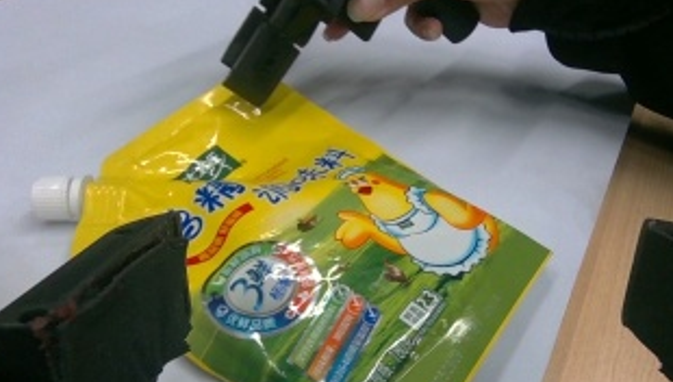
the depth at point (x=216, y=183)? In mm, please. 225
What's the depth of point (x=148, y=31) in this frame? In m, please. 0.391
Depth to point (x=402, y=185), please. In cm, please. 21.0
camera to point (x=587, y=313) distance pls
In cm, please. 21.6
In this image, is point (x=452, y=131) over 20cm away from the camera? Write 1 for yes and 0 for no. 1
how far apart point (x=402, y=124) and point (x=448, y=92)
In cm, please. 6.0
